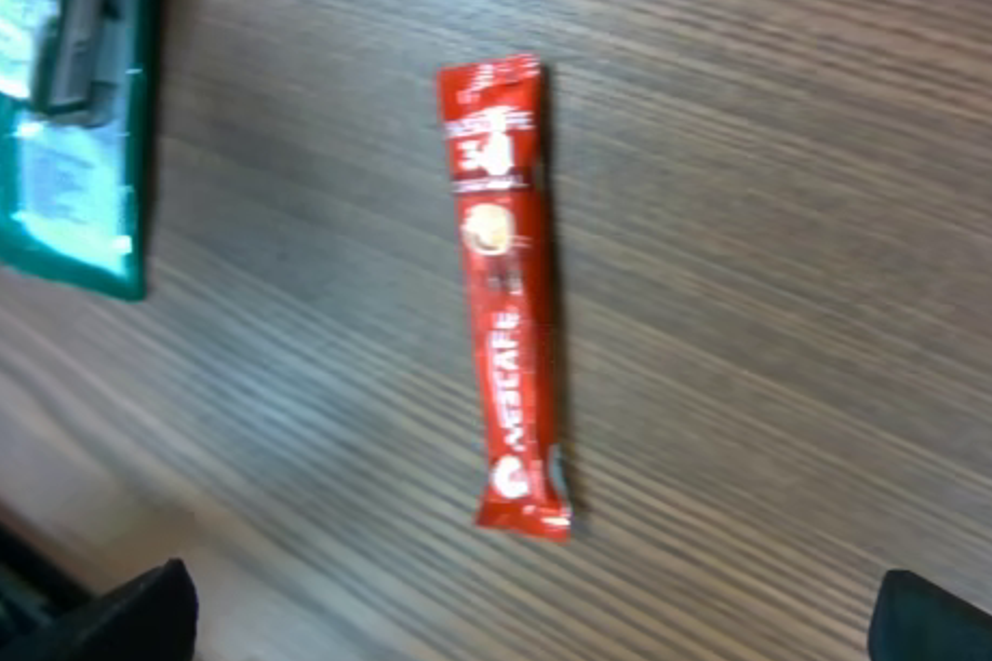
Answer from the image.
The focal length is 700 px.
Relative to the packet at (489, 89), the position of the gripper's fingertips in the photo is lower.
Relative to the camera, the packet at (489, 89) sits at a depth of 0.209 m.
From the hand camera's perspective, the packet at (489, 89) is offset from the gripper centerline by 0.054 m up.
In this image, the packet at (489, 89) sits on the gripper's left.
